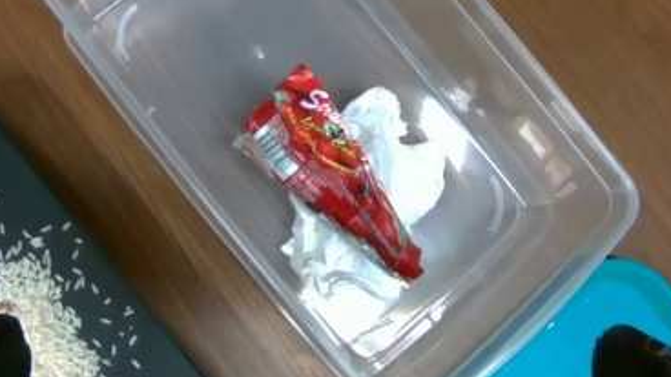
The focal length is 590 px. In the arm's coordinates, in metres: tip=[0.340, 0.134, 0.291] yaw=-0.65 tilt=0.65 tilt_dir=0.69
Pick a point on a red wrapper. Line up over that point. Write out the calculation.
Red wrapper: at (301, 144)
Where the gripper would land: (232, 271)
Gap right in the image ≈ 0.034 m
Gap up in the image ≈ 0.073 m
Image right, in the arm's axes = (cos(yaw), sin(yaw)) = (cos(-0.65), sin(-0.65)) = (0.796, -0.605)
Image up, in the arm's axes = (-sin(yaw), cos(yaw)) = (0.605, 0.796)
Move = gap right × image right + gap up × image up = 0.034 × (0.796, -0.605) + 0.073 × (0.605, 0.796) = (0.071, 0.038) m
New position = tip + move = (0.340, 0.134) + (0.071, 0.038) = (0.411, 0.172) m
Length of the move = √(0.071² + 0.038²) = 0.081 m
Already lined up (within 0.02 m)? 0.081 ≥ 0.02, so no
